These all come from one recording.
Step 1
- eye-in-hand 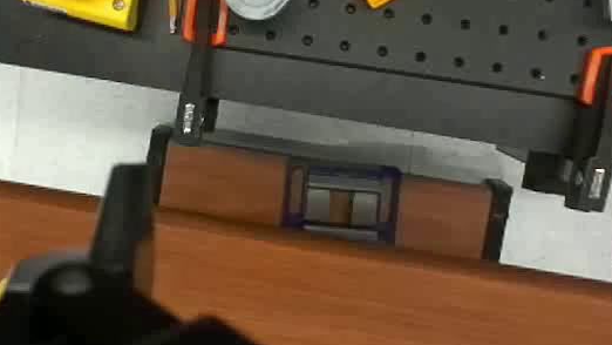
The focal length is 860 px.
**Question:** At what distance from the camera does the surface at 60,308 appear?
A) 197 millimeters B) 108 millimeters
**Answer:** B) 108 millimeters

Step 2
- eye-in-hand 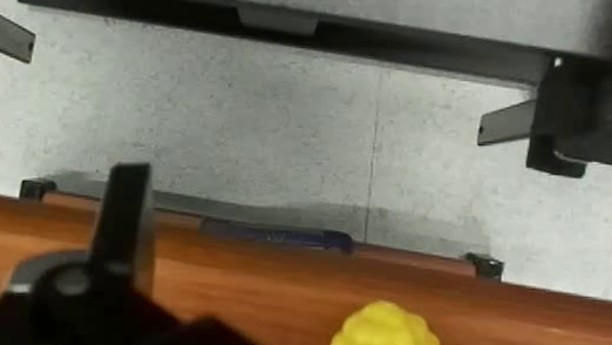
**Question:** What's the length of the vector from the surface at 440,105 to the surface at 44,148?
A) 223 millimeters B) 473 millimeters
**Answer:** B) 473 millimeters

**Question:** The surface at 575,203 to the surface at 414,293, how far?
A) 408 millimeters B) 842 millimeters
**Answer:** B) 842 millimeters

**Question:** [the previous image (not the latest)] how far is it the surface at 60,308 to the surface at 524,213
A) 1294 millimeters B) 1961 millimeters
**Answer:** A) 1294 millimeters

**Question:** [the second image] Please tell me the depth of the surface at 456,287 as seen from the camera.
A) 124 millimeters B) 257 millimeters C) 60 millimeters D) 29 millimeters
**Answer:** B) 257 millimeters

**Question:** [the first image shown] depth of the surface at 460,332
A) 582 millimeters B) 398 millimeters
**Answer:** A) 582 millimeters

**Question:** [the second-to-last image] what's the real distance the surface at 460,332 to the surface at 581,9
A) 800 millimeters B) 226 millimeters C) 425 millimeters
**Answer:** B) 226 millimeters

